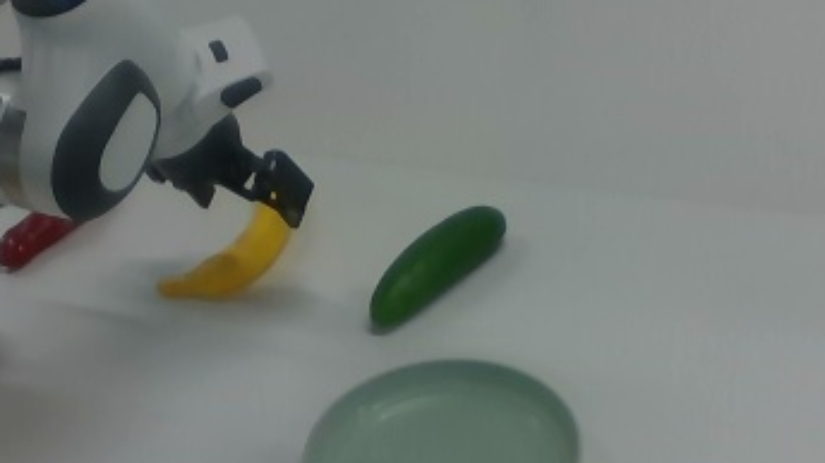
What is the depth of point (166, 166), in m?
1.128
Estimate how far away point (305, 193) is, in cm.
118.5
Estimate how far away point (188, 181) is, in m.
1.143
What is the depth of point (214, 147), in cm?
112.1
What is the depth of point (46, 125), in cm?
95.7
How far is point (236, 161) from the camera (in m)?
1.151
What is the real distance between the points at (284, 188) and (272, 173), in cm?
1.9
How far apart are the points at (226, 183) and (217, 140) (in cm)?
6.1
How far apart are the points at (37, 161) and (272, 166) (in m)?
0.239
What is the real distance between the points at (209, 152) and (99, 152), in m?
0.170
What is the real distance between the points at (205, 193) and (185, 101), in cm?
21.8
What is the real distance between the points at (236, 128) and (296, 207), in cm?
8.3
